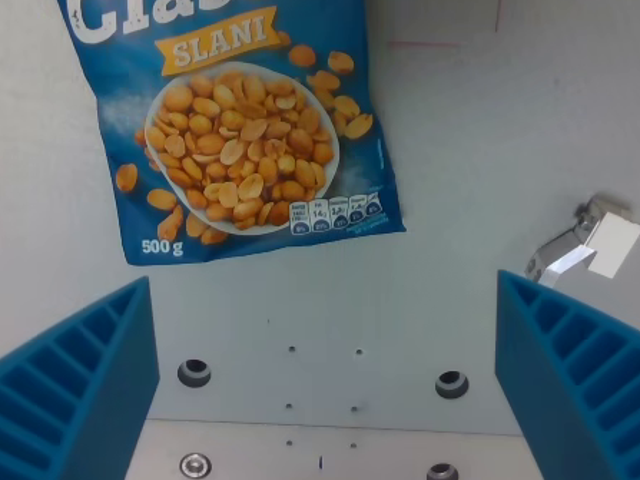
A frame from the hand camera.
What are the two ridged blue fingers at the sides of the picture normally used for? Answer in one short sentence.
They are used for gripping and holding objects.
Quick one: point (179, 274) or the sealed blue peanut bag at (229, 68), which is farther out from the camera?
Point (179, 274) lies farther out.
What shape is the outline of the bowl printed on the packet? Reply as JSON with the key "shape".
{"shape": "round"}
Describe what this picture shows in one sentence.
A blue bag of peanuts lies on a pale grey surface with holes in it, seen between two blue gripper fingers, with a small metal fitting at the right.
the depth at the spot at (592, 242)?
Estimated at 39.9 cm.
